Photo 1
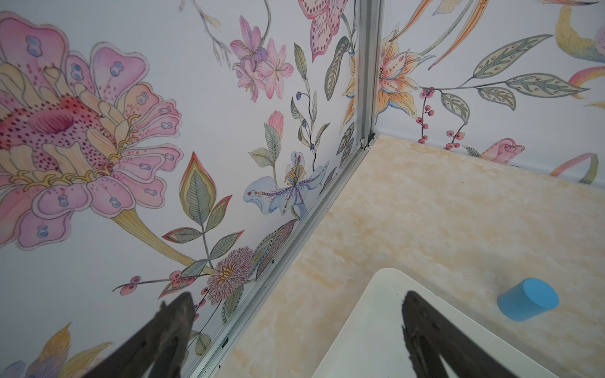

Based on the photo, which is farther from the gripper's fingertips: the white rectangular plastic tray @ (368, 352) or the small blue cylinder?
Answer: small blue cylinder
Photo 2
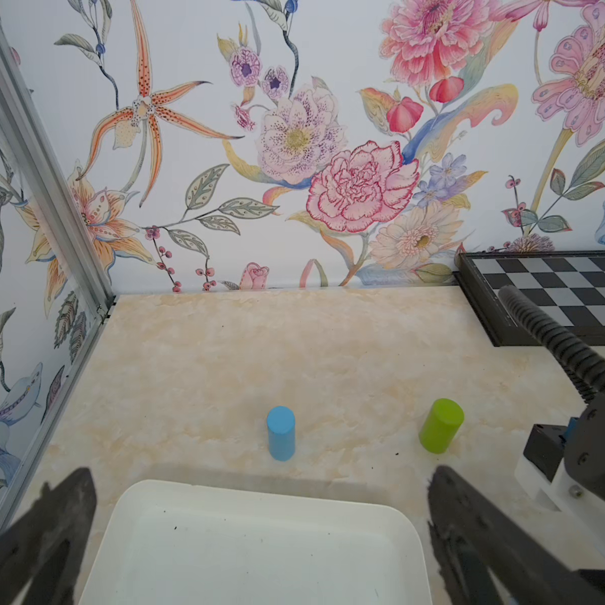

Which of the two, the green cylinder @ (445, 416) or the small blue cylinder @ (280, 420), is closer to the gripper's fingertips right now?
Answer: small blue cylinder
